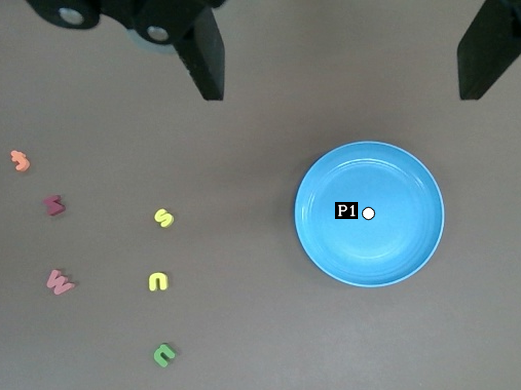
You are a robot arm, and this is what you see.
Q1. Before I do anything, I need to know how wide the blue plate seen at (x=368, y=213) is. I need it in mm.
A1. 199 millimetres

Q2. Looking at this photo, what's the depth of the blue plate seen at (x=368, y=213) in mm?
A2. 545 millimetres

